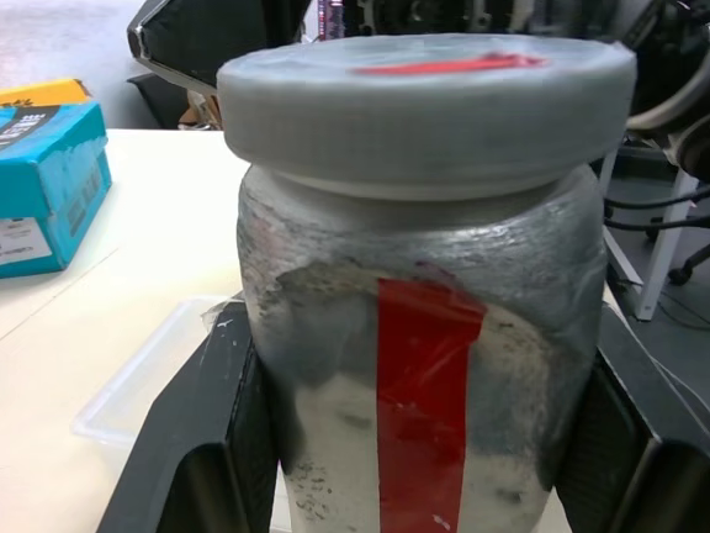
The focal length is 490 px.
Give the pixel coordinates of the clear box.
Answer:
(154, 374)

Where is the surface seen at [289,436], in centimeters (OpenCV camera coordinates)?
(-1.0, 2.6, 7.4)

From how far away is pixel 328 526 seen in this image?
0.079 m

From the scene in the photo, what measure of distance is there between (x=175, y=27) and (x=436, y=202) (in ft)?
0.287

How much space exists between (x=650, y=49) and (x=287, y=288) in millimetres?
270

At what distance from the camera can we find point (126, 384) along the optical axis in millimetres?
258

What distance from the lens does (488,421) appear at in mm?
63

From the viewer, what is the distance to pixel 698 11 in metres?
0.243

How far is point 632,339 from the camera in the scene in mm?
71

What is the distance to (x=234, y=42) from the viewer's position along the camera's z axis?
4.81 inches

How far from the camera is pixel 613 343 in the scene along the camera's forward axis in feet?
0.229

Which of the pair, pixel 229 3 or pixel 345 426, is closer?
pixel 345 426

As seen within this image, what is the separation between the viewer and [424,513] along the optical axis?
72 millimetres

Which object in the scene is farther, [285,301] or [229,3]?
[229,3]

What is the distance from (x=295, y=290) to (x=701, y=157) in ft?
1.013

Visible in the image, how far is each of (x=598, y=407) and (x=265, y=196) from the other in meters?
0.052

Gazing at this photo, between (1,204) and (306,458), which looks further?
(1,204)

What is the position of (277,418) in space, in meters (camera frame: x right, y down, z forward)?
(-0.012, 0.023, 0.074)
